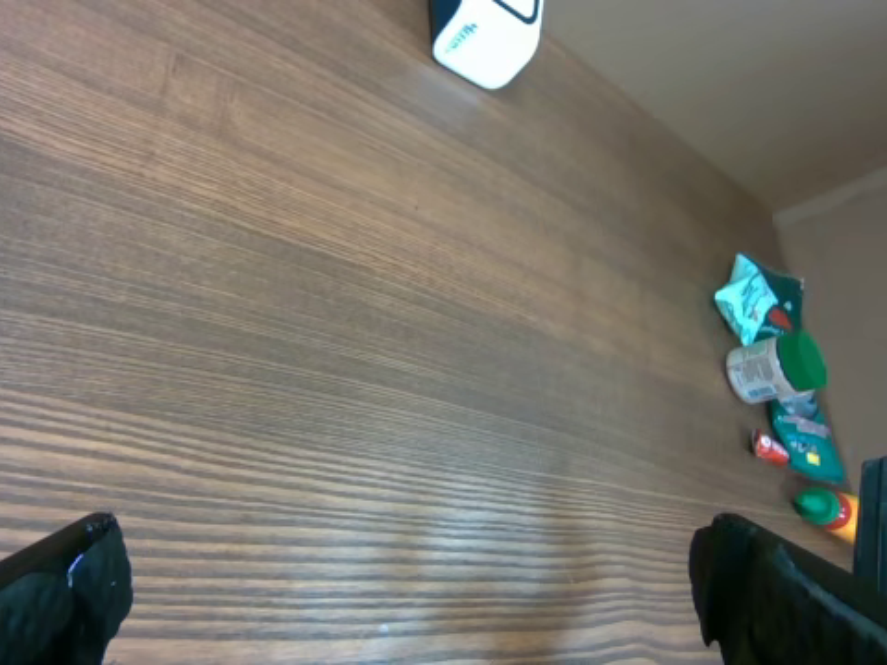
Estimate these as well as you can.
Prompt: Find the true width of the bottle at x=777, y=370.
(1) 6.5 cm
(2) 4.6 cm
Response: (1)

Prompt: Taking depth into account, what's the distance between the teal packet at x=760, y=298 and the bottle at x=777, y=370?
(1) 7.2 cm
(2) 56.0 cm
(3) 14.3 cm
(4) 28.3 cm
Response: (3)

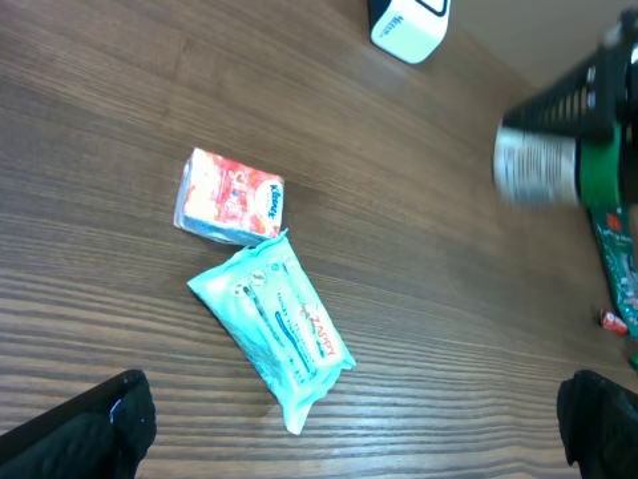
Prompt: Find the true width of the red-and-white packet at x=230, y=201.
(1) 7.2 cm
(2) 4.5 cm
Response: (1)

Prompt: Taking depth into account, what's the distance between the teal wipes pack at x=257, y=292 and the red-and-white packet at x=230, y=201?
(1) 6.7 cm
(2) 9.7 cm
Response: (1)

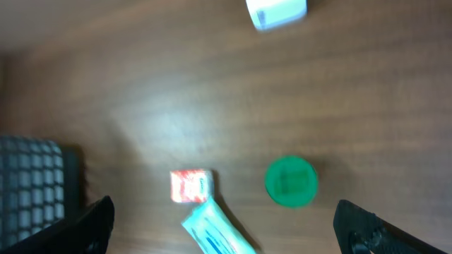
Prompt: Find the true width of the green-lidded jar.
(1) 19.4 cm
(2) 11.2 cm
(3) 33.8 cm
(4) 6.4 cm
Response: (4)

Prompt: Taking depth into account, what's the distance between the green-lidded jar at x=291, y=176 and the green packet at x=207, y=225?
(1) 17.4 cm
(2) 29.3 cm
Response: (1)

